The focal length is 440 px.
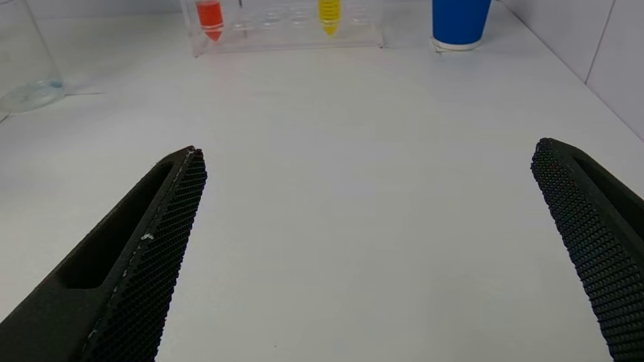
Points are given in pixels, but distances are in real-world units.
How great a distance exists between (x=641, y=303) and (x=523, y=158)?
0.292 metres

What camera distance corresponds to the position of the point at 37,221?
0.324 m

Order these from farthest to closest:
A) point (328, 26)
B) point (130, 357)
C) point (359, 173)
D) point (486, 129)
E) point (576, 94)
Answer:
point (328, 26) > point (576, 94) > point (486, 129) > point (359, 173) > point (130, 357)

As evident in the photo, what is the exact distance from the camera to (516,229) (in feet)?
0.944

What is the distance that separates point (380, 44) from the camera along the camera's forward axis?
53.6cm

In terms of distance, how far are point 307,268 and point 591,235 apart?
0.198m

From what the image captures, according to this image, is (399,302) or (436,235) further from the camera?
(436,235)

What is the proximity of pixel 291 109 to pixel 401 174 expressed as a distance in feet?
0.464

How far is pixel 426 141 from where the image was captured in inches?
14.67

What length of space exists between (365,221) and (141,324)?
0.227 meters

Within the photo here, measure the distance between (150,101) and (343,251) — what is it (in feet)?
0.952

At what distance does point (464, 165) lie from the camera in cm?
34.5

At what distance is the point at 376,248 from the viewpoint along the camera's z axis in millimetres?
283

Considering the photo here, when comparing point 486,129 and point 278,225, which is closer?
point 278,225

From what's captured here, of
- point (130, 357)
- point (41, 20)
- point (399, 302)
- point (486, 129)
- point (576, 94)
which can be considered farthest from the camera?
point (41, 20)

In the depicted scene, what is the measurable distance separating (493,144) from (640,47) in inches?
5.77

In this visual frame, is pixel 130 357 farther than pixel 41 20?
No

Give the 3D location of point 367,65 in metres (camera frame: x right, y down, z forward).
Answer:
(0.052, -0.132, 0.494)

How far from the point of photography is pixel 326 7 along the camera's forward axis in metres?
0.511

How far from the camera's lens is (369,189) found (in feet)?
1.078

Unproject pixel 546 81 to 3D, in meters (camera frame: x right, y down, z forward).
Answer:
(0.235, -0.104, 0.443)

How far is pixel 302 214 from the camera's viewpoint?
0.312m

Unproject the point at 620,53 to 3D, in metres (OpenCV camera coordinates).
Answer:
(0.268, -0.114, 0.377)
